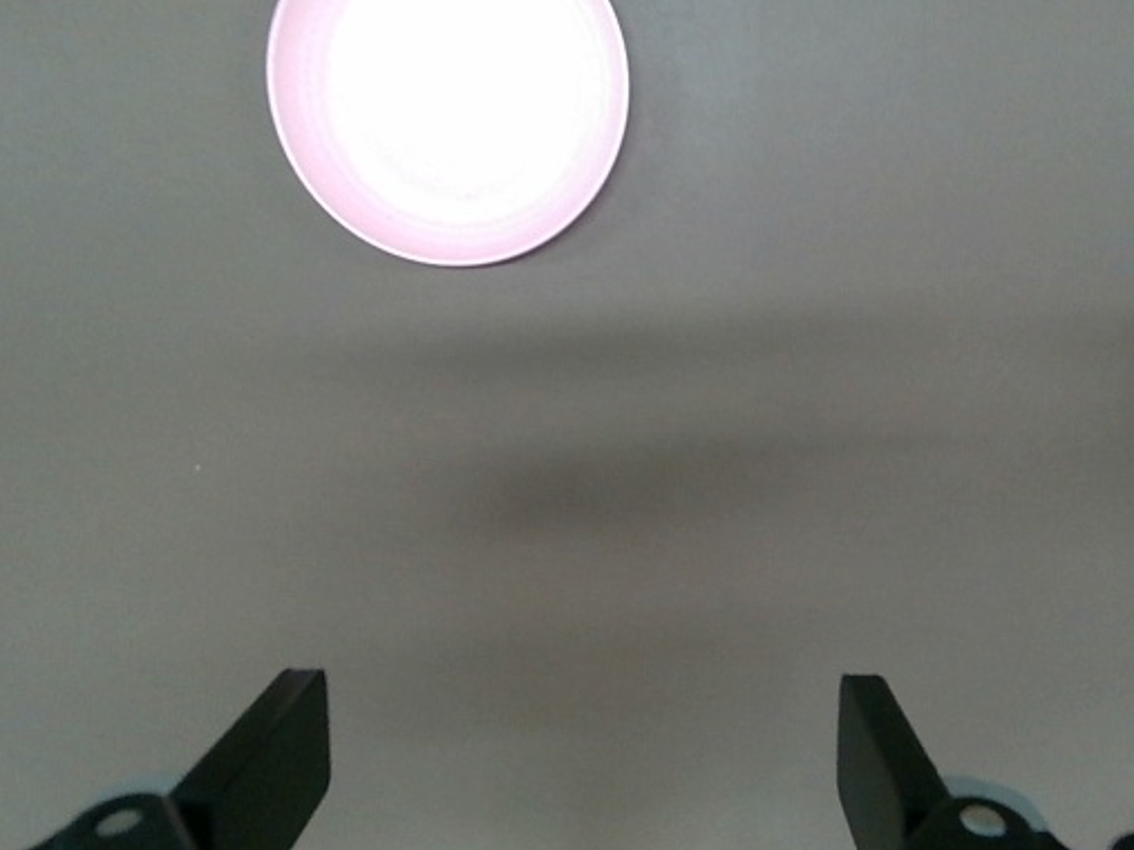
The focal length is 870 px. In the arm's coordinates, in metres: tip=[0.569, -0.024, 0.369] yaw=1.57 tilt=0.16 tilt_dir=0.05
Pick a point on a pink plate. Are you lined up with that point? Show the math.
Pink plate: at (448, 74)
Going straight down, the gripper lands at: (618, 313)
Error right in the image: about -0.092 m
Error up in the image: about 0.140 m
Image right, in the arm's axes = (cos(yaw), sin(yaw)) = (cos(1.57), sin(1.57)) = (0.001, 1.000)
Image up, in the arm's axes = (-sin(yaw), cos(yaw)) = (-1.000, 0.001)
Move = error right * image right + error up * image up = -0.092 * (0.001, 1.000) + 0.140 * (-1.000, 0.001) = (-0.140, -0.092) m
New position = tip + move = (0.569, -0.024) + (-0.140, -0.092) = (0.429, -0.116) m
Distance to move = sqrt((-0.140)^2 + (-0.092)^2) = 0.168 m
Lined up (within 0.02 m)? 0.168 >= 0.02, so no
